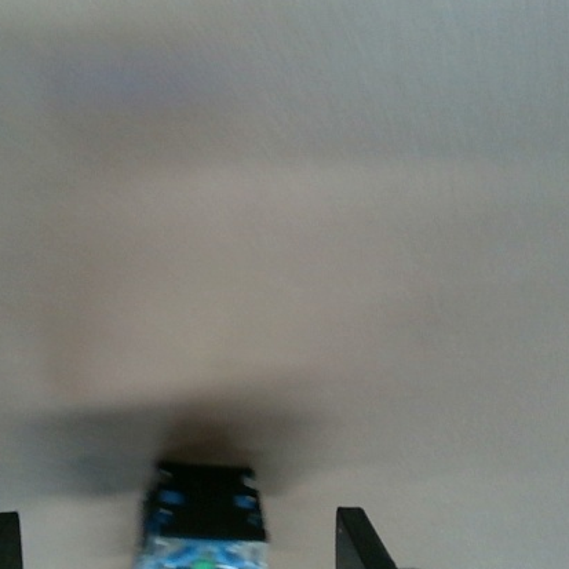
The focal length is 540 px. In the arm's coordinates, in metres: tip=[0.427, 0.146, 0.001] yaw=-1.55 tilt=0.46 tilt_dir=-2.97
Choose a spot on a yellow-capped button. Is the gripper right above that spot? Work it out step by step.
Yellow-capped button: pixel (200, 542)
Spot straight below the gripper: (181, 522)
Offset right in the picture ≈ 0.005 m
Offset up in the picture ≈ 0.011 m (measured in the arm's xy plane; from this camera angle, the point appears below the landing spot)
Picture right, in the arm's axes = (cos(yaw), sin(yaw)) = (cos(-1.55), sin(-1.55)) = (0.021, -1.000)
Picture up, in the arm's axes = (-sin(yaw), cos(yaw)) = (1.000, 0.021)
Move = offset right × picture right + offset up × picture up = 0.005 × (0.021, -1.000) + 0.011 × (1.000, 0.021) = (0.011, -0.005) m
New position = tip + move = (0.427, 0.146) + (0.011, -0.005) = (0.438, 0.141) m
Length of the move = √(0.011² + (-0.005)²) = 0.012 m
Lined up (within 0.02 m)? 0.012 < 0.02, so yes
